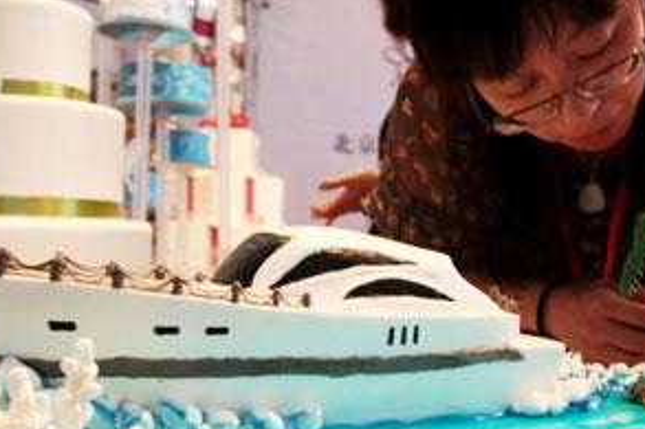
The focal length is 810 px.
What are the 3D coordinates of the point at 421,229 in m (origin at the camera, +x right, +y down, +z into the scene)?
(0.22, 0.03, 1.74)

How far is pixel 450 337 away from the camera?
1.09m

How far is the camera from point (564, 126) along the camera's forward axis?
1.30 metres

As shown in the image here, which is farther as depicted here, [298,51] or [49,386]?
[298,51]

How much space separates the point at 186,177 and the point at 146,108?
561mm

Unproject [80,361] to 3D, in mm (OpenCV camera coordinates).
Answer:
(-260, 161, 884)

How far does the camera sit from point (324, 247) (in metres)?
1.13

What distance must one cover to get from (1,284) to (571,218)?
1068 mm

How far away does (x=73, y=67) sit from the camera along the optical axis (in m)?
2.41

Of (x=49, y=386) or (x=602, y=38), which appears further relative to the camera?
(x=602, y=38)

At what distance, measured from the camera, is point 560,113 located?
1.27m

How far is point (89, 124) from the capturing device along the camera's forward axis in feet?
7.44

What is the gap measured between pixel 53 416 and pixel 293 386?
0.29 m

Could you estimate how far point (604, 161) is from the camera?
151 centimetres

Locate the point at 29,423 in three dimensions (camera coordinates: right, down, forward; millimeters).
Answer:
(-292, 211, 818)

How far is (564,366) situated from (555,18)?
0.53 metres

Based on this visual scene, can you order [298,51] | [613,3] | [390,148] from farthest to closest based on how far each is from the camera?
[298,51]
[390,148]
[613,3]

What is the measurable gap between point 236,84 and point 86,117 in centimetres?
302

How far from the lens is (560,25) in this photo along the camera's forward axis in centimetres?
118

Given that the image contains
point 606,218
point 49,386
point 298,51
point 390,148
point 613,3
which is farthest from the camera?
point 298,51

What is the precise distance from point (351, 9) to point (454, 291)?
523cm

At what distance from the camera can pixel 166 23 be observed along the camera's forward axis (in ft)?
9.11
